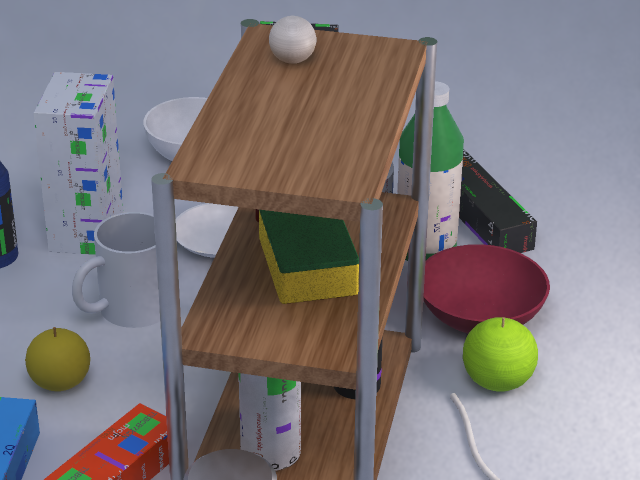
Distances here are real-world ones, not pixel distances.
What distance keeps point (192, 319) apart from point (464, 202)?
0.51 metres

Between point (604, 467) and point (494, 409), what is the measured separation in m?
0.12

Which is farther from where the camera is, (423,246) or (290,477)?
(423,246)

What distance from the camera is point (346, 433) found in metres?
1.42

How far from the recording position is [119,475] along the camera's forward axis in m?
1.35

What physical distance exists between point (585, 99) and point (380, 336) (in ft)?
2.54

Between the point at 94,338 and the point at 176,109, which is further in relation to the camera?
the point at 176,109

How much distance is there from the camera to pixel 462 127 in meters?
1.91

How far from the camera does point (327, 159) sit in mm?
1203

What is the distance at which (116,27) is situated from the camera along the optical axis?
2130 millimetres

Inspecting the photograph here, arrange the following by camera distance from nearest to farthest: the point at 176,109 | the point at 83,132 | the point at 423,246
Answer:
the point at 423,246
the point at 83,132
the point at 176,109

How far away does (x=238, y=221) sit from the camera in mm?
1420

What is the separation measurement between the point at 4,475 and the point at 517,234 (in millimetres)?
618

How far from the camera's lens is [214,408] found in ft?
4.85

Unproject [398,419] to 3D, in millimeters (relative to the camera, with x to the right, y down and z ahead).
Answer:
(73, 167, 1466)

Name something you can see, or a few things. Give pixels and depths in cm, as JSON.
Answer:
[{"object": "bowl", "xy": [483, 285], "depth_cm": 162.9}, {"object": "mug", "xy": [123, 271], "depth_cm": 154.0}]

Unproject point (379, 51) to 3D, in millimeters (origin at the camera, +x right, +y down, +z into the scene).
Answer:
(51, -161, 1351)

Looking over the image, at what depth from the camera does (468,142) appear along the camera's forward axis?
1884 mm
